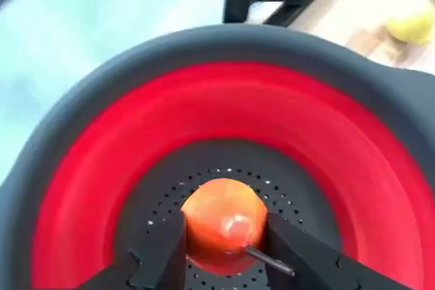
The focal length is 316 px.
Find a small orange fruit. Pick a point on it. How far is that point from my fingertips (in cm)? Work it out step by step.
Where the fingertips would meet: pixel (225, 233), depth ≈ 11.0 cm
Small orange fruit: pixel (223, 219), depth ≈ 9.3 cm
Ahead = object depth - fingertip depth = 9.3 - 11.0 = -1.7 cm
Right of the fingertips ≈ -0.2 cm
Down from the fingertips ≈ -0.7 cm
Straight-line distance = √(ahead² + right² + down²) = √((-1.7)² + (-0.2)² + (-0.7)²) = 1.8 cm
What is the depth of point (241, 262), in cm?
9.6
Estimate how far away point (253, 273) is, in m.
0.194
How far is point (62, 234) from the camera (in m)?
0.151
